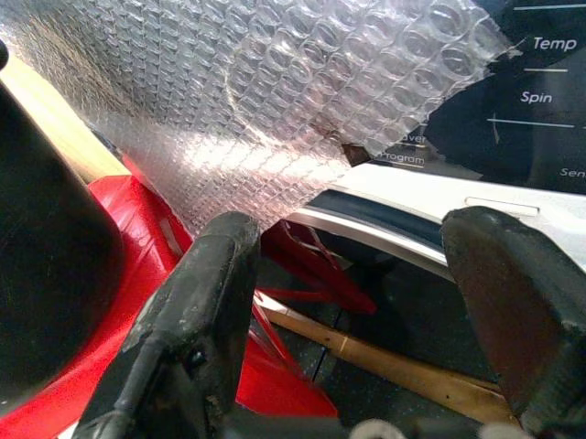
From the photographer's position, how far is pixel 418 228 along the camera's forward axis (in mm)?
234

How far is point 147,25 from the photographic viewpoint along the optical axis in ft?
0.502

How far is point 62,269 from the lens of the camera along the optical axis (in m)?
0.283

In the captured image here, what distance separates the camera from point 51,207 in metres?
0.274

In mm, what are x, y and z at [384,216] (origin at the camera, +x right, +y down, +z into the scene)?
(61, 0, 247)

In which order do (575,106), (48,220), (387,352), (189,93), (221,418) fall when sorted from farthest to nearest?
(387,352) → (48,220) → (189,93) → (575,106) → (221,418)

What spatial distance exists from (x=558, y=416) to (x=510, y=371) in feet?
0.040

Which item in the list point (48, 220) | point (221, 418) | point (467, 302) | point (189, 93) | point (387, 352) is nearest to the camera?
point (221, 418)

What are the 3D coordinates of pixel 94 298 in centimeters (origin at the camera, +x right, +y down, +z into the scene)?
(-16.8, 6.9, 31.3)

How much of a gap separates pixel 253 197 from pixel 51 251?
0.172m

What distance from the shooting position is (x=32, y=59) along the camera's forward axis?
0.891ft

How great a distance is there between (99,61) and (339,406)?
2.408ft

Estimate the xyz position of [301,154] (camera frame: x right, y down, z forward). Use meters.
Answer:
(0.004, -0.026, 0.155)

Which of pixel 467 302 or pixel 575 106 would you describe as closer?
pixel 467 302

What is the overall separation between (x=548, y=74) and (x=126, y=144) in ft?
0.875

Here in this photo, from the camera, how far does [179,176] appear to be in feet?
0.849

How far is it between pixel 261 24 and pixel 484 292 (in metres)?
0.099

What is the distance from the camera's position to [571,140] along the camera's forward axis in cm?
13.2

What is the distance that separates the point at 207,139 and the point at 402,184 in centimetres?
11.0

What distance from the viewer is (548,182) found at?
15.0cm

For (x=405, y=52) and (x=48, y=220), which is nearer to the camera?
(x=405, y=52)

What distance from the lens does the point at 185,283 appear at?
6.5cm
